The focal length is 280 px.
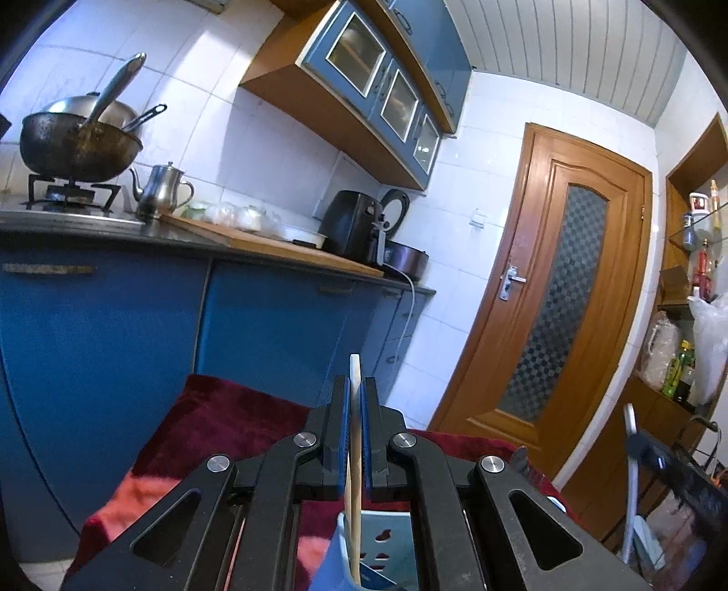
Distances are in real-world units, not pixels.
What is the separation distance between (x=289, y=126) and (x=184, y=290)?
0.906 meters

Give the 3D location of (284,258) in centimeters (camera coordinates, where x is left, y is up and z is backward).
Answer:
(14.2, 10.2, -52.8)

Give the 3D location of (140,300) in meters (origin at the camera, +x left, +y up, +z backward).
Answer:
(0.322, 0.015, -0.327)

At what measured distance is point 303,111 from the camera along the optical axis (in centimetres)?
86.2

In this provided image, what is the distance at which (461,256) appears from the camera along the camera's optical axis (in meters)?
1.416

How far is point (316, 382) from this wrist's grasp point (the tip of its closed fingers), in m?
0.758

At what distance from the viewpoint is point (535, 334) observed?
1216 millimetres

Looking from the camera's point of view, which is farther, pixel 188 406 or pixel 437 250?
pixel 437 250

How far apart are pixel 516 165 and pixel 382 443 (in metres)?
1.673

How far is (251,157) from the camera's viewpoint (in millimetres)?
879

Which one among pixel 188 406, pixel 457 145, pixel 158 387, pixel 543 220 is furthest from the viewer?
pixel 457 145

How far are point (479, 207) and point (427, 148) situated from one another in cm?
42.9

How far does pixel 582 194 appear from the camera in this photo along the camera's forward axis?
1.042 m

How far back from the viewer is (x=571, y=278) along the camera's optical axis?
3.659 ft

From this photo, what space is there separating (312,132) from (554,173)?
1262 millimetres

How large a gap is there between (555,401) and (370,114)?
1581 mm

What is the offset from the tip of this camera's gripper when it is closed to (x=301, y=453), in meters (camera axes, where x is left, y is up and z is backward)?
(0.016, -0.007, 0.057)

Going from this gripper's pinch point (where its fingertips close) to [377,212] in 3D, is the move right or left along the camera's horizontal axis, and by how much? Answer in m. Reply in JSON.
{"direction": "right", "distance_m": 0.082}

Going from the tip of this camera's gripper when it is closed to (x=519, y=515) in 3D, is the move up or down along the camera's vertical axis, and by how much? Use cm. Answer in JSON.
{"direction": "down", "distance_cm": 2.1}

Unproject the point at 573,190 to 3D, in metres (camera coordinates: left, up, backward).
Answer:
(-1.149, 0.646, -1.067)

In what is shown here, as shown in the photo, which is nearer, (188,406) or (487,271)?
(188,406)

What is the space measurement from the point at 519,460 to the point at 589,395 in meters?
1.467

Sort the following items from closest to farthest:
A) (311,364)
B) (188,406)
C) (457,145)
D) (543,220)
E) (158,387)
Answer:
1. (188,406)
2. (158,387)
3. (311,364)
4. (543,220)
5. (457,145)

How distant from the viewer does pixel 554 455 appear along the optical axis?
1114mm

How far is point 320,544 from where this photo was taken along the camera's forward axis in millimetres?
185

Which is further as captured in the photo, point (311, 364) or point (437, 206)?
point (437, 206)

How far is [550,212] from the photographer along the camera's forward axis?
44.98 inches
